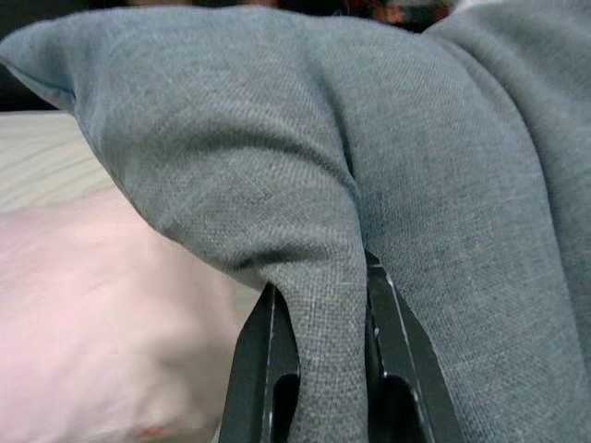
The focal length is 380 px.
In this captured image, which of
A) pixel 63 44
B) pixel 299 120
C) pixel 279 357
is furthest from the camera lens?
pixel 63 44

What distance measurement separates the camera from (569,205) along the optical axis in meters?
0.116

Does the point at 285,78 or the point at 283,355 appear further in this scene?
the point at 285,78

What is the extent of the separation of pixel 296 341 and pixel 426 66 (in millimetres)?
94

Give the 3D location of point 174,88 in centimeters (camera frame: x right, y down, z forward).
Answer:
(-3.0, -3.2, 9.1)

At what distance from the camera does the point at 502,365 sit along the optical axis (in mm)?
90

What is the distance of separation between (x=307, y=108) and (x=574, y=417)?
0.331 feet

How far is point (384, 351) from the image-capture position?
0.066 metres

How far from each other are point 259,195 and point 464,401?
0.066 metres

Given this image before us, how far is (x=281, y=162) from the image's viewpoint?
0.085 m

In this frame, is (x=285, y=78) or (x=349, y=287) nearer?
(x=349, y=287)

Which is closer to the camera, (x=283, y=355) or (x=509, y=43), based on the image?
(x=283, y=355)

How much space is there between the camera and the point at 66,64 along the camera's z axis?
123 millimetres

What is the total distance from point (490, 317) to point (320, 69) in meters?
0.081

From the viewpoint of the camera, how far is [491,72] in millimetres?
136

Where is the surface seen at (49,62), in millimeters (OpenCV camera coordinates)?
(-87, -55, 130)

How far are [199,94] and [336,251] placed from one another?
0.050 meters

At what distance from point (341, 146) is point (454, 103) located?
4.2 cm

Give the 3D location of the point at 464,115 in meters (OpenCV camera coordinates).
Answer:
(0.049, -0.031, 0.112)

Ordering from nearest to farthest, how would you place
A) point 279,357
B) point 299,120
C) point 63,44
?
point 279,357 < point 299,120 < point 63,44

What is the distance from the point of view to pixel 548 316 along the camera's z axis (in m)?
0.099

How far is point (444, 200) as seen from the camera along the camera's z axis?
10.2 cm

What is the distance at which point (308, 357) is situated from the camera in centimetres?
6.6
